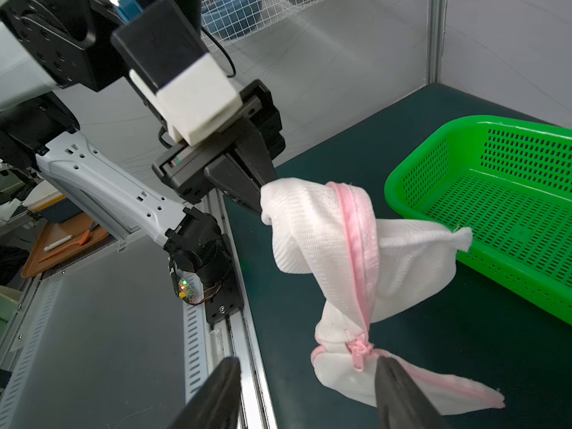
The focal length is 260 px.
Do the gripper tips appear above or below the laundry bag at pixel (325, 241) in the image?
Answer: Below
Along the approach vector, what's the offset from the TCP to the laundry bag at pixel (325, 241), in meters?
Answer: About 0.05 m
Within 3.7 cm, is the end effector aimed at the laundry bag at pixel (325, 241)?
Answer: Yes
